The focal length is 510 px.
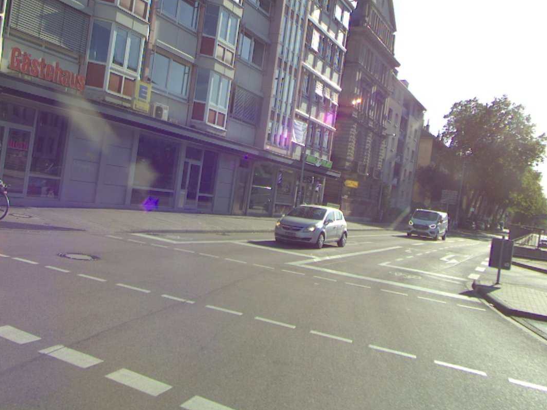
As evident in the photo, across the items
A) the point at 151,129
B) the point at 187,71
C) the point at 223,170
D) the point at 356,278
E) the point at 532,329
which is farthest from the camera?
the point at 223,170

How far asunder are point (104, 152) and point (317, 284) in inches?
457

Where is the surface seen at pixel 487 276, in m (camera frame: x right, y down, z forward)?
(6.51, 2.11, 17.03)

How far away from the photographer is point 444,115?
270 ft

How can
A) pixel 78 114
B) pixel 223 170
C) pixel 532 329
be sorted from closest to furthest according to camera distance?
1. pixel 532 329
2. pixel 78 114
3. pixel 223 170

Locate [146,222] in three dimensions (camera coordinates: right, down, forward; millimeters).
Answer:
(-4420, 589, 17374)

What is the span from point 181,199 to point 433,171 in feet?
198

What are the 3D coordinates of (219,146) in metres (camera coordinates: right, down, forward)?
(-2.61, -2.69, 24.31)

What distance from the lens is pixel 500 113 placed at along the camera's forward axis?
257 feet

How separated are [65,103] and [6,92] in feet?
6.62

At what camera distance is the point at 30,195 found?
666 inches

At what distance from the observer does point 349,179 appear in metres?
45.5

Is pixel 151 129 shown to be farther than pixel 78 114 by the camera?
Yes

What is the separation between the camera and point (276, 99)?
2976cm

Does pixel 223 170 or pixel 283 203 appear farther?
pixel 283 203

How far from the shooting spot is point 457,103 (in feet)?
262

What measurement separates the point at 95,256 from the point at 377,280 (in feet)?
21.5

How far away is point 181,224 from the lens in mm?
18824

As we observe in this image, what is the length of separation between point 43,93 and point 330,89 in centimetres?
2637

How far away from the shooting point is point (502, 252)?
14241 millimetres

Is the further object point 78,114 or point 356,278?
point 78,114

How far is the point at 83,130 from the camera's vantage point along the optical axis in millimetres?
17640

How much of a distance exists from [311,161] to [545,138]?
5979 cm
